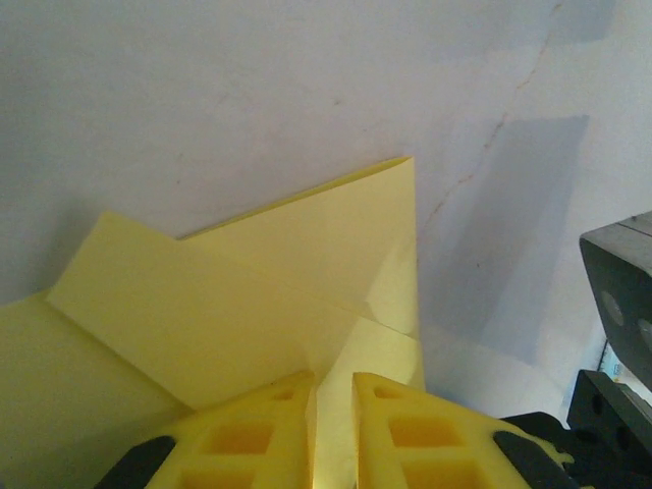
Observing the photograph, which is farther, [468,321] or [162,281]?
[468,321]

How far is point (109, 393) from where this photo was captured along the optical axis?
6.3 cm

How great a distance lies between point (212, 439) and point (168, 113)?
5.3 cm

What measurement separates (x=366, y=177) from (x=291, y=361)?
4.5 centimetres

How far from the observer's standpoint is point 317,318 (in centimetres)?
9.2

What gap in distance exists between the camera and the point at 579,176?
218mm

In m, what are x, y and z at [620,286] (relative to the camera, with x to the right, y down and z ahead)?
(0.073, 0.011, 0.098)

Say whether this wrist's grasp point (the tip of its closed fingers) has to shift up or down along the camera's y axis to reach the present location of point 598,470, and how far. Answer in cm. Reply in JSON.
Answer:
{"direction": "down", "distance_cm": 2.7}

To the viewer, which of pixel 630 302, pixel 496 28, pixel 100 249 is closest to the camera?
pixel 100 249

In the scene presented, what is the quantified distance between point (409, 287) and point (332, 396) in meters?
0.038

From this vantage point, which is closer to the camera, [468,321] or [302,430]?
[302,430]

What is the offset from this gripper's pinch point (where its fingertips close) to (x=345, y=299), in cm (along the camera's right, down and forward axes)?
(0.3, -2.1, 0.5)

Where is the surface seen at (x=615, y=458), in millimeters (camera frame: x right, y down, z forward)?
(83, 62, 115)

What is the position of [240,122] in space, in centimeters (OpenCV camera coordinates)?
(-1.5, -2.1, 7.0)

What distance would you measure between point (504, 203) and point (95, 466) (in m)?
0.150

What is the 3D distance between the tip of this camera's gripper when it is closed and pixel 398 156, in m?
0.061

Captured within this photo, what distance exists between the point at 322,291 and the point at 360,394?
0.024 m

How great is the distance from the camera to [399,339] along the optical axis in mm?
119

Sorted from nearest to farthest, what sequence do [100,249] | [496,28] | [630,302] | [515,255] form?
[100,249] < [630,302] < [496,28] < [515,255]

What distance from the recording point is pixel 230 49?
66mm

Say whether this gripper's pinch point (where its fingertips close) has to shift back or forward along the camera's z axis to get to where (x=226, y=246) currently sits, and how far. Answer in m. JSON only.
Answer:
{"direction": "back", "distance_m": 0.021}

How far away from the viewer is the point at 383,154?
0.323ft

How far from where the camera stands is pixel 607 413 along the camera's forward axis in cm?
12.5

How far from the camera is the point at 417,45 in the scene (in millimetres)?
99

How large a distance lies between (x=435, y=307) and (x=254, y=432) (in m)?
0.081

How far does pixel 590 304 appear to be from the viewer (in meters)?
0.312

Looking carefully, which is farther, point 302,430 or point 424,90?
point 424,90
